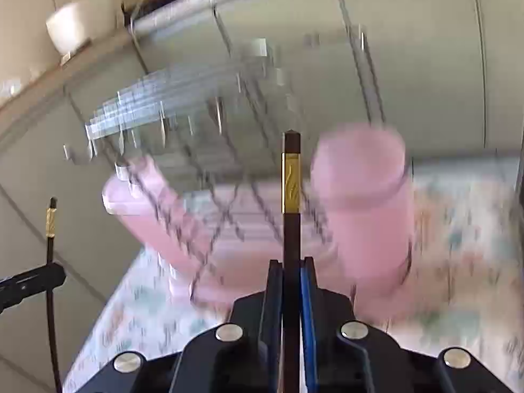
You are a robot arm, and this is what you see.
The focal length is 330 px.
**With the gripper opened to 6 inches, will the pink cup @ (x=361, y=178) fit between the fingers?**
Yes.

**Is the pink cup @ (x=361, y=178) or is the floral cloth @ (x=461, y=292) the farther one from the camera? Tell me briefly.**
The floral cloth, by depth.

